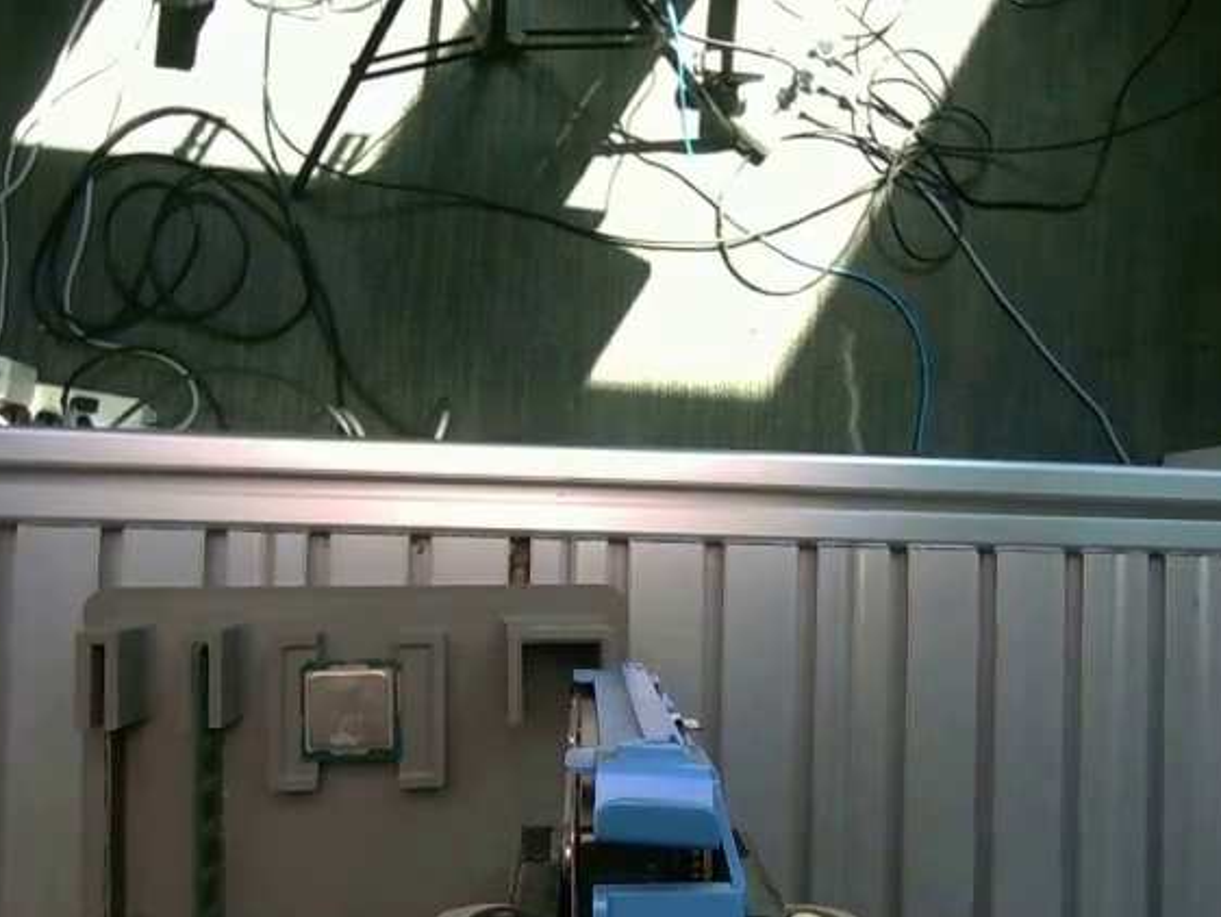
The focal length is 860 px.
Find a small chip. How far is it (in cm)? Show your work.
Location: (353, 698)
Opposite edges: (350, 666), (350, 757)
Size in the image = 757 - 666 = 91 px
Actual size: about 3.5 cm
Depth = focal length * actual size / size in the image = 860 * 3.5 / 91 = 33.1 cm
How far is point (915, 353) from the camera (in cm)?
126.1
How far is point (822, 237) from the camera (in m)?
1.250
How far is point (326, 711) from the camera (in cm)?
32.1
